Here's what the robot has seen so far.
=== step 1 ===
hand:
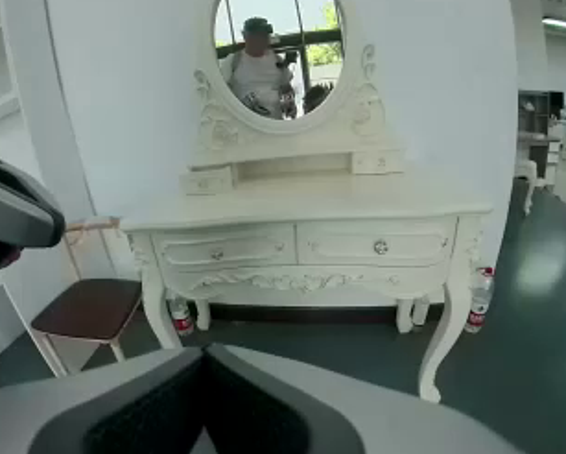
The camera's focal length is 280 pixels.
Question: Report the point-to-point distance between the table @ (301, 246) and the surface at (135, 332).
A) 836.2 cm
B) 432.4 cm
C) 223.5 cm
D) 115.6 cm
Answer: D

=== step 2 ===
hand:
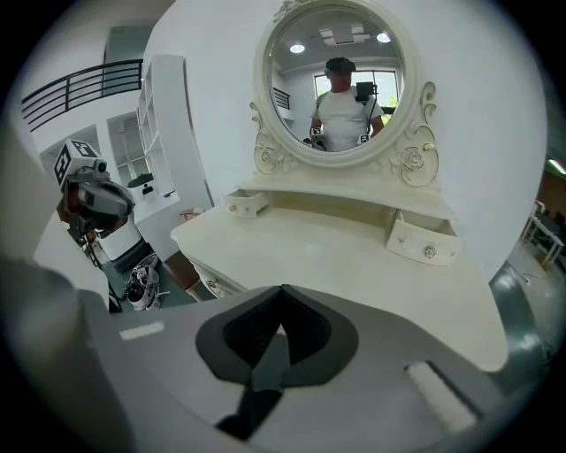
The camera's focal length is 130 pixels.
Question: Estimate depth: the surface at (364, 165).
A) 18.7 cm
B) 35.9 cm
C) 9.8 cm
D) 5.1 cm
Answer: B

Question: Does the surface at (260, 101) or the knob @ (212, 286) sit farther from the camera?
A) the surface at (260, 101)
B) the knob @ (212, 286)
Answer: A

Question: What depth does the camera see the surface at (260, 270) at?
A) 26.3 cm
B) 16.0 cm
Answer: A

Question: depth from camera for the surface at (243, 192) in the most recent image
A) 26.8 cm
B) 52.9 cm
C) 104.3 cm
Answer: B

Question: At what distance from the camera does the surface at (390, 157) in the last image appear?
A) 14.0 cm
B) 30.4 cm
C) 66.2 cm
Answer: B

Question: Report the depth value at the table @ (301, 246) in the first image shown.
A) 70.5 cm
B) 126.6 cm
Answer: A

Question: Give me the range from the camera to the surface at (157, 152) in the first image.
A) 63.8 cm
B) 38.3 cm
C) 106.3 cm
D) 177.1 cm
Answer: C

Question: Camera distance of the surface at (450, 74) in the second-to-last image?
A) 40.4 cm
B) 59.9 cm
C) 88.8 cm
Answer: C

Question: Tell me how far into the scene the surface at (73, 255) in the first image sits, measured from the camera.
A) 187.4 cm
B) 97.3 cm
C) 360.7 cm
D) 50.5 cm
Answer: B

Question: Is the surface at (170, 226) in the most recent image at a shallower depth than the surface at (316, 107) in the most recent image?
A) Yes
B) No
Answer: B

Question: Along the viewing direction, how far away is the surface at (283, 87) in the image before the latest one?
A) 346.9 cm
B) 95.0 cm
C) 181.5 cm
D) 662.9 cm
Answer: B

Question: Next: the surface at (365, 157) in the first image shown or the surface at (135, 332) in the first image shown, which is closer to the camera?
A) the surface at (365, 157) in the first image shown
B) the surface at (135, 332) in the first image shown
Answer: A

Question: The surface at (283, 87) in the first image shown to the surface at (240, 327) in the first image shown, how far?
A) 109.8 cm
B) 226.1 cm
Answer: A

